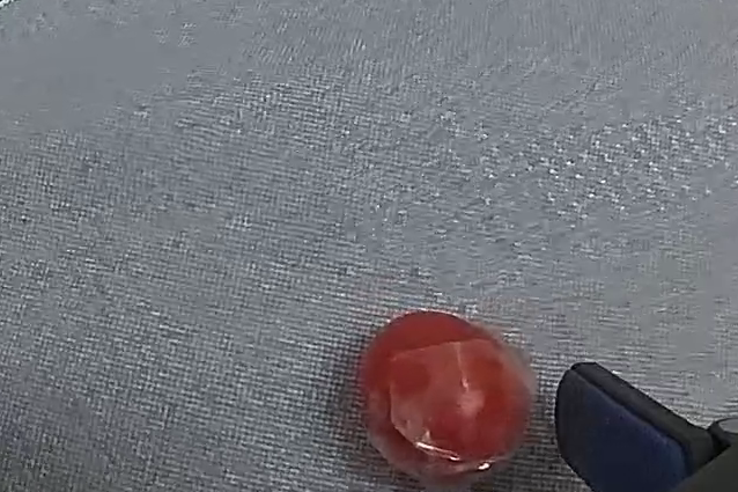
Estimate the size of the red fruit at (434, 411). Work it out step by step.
Real size ≈ 2.8 cm
Edge pixels: (405, 471), (477, 326)
Size in pixels = √((477 − 405)² + (471 − 326)²) = 162 px
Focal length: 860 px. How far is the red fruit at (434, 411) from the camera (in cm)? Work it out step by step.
Depth = focal length × real size / size in pixels = 860 × 2.8 / 162 = 14.9 cm
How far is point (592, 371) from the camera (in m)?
0.132
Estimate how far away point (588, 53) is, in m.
0.195
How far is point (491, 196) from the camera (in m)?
0.179
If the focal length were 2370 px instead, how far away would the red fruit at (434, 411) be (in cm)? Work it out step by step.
Depth = focal length × real size / size in pixels = 2370 × 2.8 / 162 = 41.0 cm
